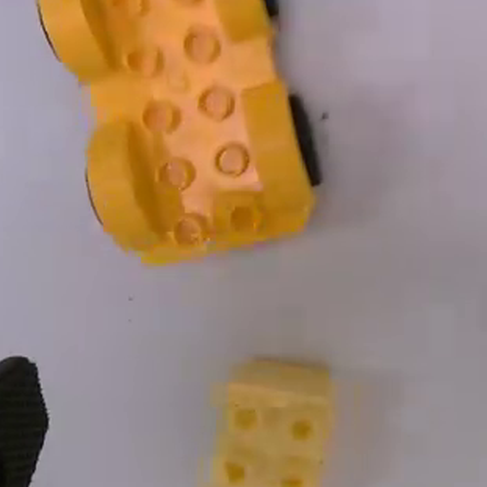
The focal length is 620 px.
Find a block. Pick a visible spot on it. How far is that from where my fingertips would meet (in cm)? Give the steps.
Where the fingertips would meet: pixel (335, 389), depth ~ 9.5 cm
Block: pixel (152, 3), depth ~ 16.0 cm
Forward = object depth - fingertip depth = 16.0 - 9.5 = 6.5 cm
Right of the fingertips ~ -4.7 cm
Down from the fingertips ~ -7.6 cm
Total distance = sqrt(forward**2 + right**2 + down**2) = sqrt(6.5**2 + (-4.7)**2 + (-7.6)**2) = 11.0 cm
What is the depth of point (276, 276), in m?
0.19
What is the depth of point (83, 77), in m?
0.16
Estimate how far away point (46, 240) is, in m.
0.19
